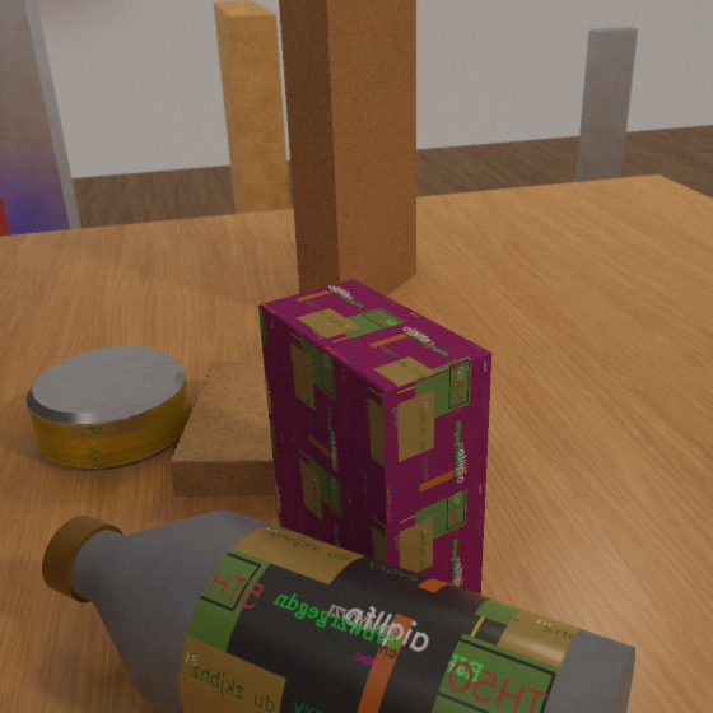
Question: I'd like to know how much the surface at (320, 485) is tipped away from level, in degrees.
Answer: 90

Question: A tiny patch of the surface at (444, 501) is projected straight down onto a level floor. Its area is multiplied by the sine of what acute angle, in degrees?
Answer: 0

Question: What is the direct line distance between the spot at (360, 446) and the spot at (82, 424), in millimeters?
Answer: 187

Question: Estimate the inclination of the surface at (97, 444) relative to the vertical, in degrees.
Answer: 0

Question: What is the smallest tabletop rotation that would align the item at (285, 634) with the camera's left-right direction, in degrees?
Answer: 29

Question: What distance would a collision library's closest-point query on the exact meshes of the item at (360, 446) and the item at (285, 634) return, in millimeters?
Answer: 7

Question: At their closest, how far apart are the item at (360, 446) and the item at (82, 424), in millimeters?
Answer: 92

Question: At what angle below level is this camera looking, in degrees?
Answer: 27

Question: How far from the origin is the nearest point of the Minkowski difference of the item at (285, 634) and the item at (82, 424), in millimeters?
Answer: 94

